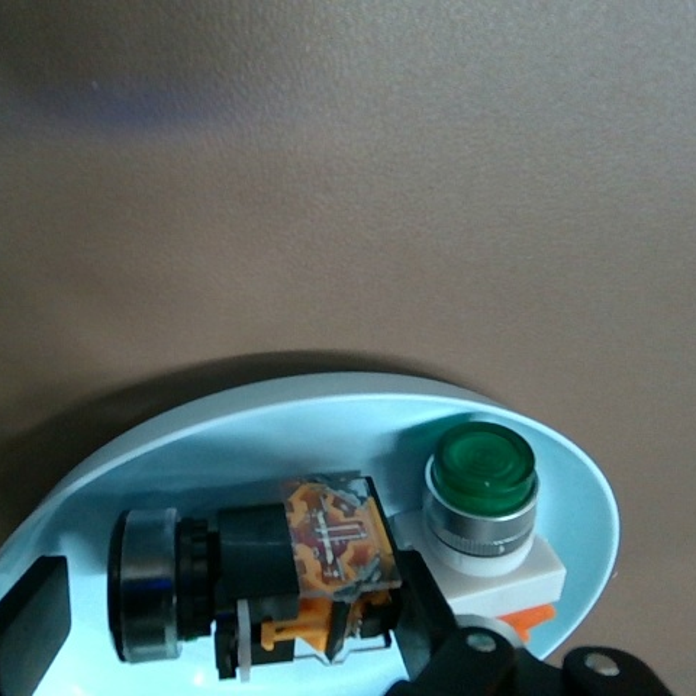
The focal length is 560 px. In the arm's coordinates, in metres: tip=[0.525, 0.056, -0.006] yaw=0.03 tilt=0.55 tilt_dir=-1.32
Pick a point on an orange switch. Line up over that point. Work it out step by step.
Orange switch: at (250, 558)
Going straight down, the gripper lands at: (232, 559)
Error right in the picture ≈ 0.004 m
Error up in the picture ≈ 0.034 m
Picture right, in the arm's axes = (cos(yaw), sin(yaw)) = (cos(0.03), sin(0.03)) = (1.000, 0.030)
Picture up, in the arm's axes = (-sin(yaw), cos(yaw)) = (-0.030, 1.000)
Move = error right · picture right + error up · picture up = 0.004 · (1.000, 0.030) + 0.034 · (-0.030, 1.000) = (0.003, 0.034) m
Target = tip + move = (0.525, 0.056) + (0.003, 0.034) = (0.528, 0.090) m
Distance to move = √(0.003² + 0.034²) = 0.034 m
Lined up before the move (within 0.02 m)? 0.034 ≥ 0.02, so no
